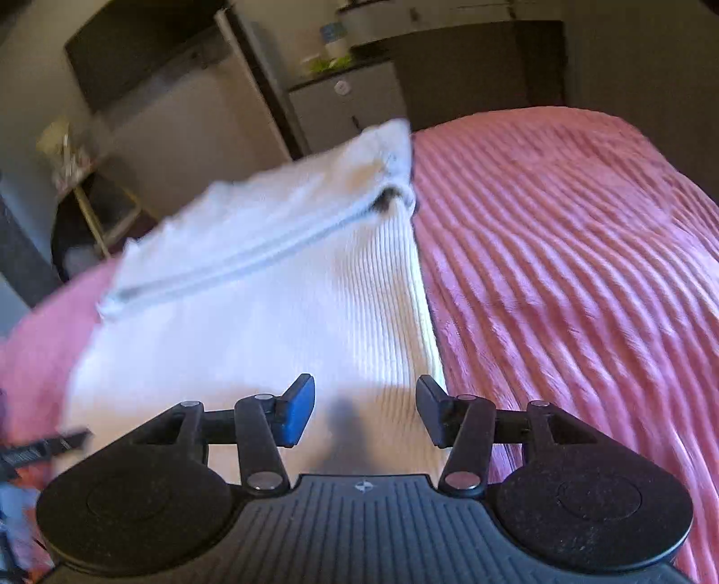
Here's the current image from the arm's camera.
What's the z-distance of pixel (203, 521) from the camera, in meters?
~0.043 meters
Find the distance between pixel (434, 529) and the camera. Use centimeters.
~4.6 centimeters
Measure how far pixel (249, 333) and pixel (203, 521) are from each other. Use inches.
~7.4 inches
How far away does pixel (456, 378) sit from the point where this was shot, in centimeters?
~15.3 centimeters
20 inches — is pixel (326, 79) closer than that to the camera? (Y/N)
N
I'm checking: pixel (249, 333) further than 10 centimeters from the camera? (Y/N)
Y
